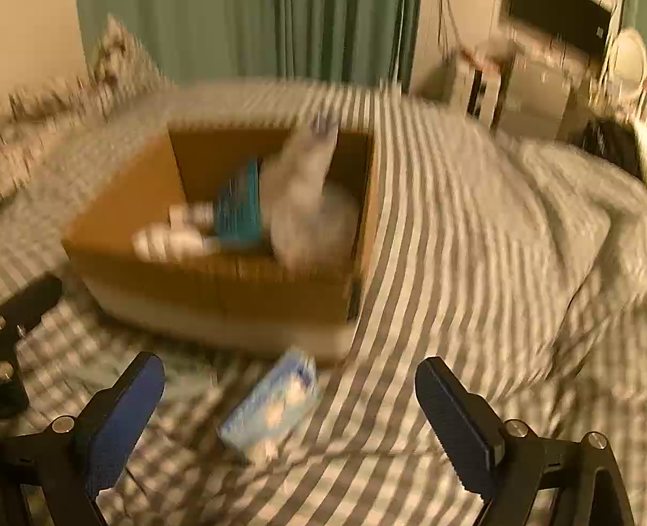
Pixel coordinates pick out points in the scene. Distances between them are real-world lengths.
Query: How far is the spot at pixel (503, 229) located from the spot at pixel (178, 432)? Answer in a sentence.
Result: As the crow flies, the spot at pixel (503, 229) to the spot at pixel (178, 432) is 40.0 centimeters.
Query: In terms of distance from the camera, by what margin does the spot at pixel (404, 54) exceed the spot at pixel (431, 524)? Answer in a sentence.
Result: The depth gap between the spot at pixel (431, 524) and the farther spot at pixel (404, 54) is 162.7 centimeters.
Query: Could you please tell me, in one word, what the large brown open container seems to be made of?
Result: Cardboard
Query: Work out how far the spot at pixel (431, 524) is from the blue-and-white packet at (272, 406). Answer in a sentence.
Result: distance from the spot at pixel (431, 524) to the blue-and-white packet at (272, 406) is roughly 13.4 centimeters
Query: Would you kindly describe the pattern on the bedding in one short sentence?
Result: The bedding has a grey and white checked pattern.
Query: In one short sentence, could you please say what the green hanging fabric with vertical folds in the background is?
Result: It is a curtain.
Query: Determine whether the blue-and-white packet at (272, 406) is positioned at a distance of less than 40 centimeters from the camera. (yes/no)
Result: Yes.
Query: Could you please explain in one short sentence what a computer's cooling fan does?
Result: It moves air to carry heat away from the computer's components.
